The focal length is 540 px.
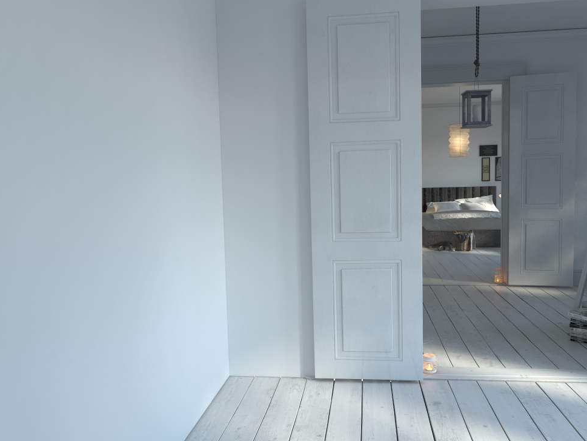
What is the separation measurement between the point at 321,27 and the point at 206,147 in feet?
3.24

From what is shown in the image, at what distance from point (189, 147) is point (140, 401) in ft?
4.25

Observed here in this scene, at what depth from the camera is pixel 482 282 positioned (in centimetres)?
628

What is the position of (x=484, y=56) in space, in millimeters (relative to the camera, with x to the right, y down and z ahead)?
(2135, -1836, 6019)

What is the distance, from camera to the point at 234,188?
3.42 meters

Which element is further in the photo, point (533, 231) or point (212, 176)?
point (533, 231)

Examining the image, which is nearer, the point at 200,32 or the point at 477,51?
the point at 200,32

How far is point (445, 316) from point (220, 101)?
2850 millimetres

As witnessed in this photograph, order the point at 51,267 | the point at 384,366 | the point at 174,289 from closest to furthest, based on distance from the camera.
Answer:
1. the point at 51,267
2. the point at 174,289
3. the point at 384,366

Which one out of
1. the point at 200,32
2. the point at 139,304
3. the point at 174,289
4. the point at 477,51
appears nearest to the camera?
the point at 139,304

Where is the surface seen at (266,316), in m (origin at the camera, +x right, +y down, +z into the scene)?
(-0.17, 0.62, 3.45)

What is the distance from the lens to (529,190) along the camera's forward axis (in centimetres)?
596

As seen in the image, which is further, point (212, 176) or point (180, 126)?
point (212, 176)

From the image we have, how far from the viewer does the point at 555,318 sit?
470 cm

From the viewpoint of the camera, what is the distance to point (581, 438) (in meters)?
2.54

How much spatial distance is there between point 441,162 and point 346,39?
29.1 ft

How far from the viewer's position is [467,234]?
9.02 meters

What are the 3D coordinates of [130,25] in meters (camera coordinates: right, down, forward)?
(-0.64, -0.77, 2.12)

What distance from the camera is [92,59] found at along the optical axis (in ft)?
5.99

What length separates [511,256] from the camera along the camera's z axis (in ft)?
19.9

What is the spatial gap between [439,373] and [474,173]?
8852mm

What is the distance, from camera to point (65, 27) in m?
1.66

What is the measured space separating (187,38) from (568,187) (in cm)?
471
